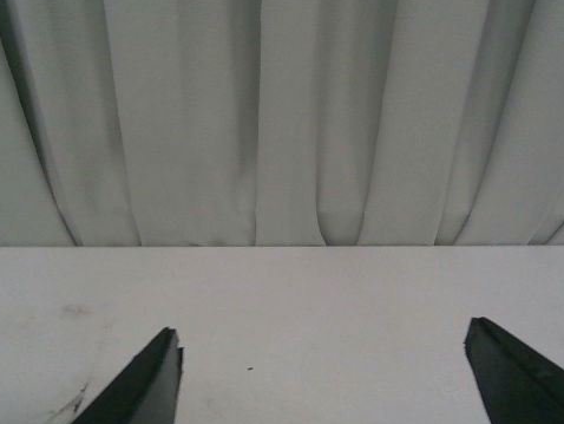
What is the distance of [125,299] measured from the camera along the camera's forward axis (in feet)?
1.654

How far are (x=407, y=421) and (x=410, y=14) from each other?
0.342 m

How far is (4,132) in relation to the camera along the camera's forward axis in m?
0.481

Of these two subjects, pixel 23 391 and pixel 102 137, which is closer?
pixel 23 391

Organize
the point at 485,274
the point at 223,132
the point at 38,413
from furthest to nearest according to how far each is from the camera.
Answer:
the point at 485,274
the point at 223,132
the point at 38,413

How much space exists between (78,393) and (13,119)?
0.930ft

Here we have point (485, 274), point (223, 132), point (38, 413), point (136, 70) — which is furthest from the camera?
point (485, 274)

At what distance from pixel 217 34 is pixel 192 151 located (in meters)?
0.122

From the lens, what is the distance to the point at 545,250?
0.596 meters

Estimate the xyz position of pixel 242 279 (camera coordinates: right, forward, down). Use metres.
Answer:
(-0.046, 0.537, 0.077)

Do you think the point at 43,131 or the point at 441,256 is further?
the point at 441,256

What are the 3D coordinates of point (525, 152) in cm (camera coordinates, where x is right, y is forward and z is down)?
(25.6, 50.3, -6.2)

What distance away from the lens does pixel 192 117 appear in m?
0.472

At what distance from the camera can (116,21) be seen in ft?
1.346

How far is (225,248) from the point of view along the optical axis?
23.17 inches

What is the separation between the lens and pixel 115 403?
7.5 centimetres

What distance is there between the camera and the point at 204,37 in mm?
430

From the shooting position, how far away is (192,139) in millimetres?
487

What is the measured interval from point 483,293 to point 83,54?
0.482 metres

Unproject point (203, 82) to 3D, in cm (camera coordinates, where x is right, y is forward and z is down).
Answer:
(-7.6, 45.3, -12.5)

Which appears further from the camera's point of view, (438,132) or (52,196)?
(52,196)

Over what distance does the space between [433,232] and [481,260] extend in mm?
68

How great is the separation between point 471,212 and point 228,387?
1.147ft
